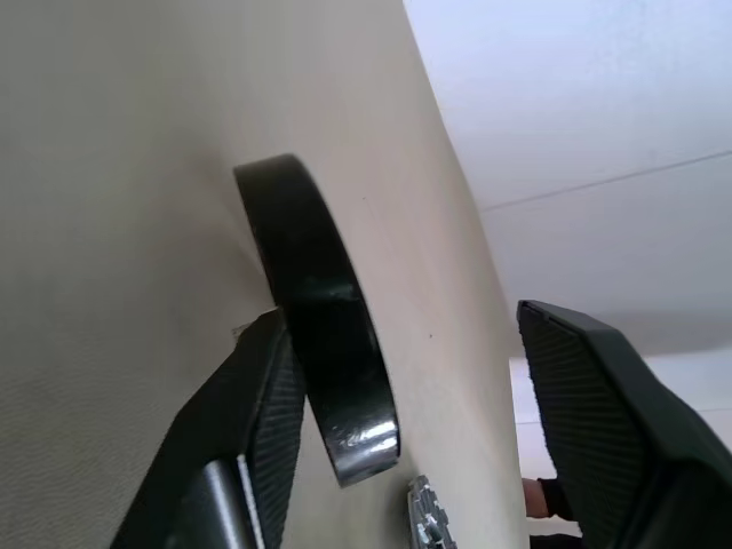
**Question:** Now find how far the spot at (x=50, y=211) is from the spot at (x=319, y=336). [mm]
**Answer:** roughly 57 mm

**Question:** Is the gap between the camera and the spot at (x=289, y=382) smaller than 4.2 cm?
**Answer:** no

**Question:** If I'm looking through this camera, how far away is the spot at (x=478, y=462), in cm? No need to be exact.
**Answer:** roughly 41 cm

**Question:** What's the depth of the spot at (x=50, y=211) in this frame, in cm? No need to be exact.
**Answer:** roughly 8 cm

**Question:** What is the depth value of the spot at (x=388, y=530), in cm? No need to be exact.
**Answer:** roughly 20 cm

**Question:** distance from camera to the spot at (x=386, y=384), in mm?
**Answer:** roughly 94 mm

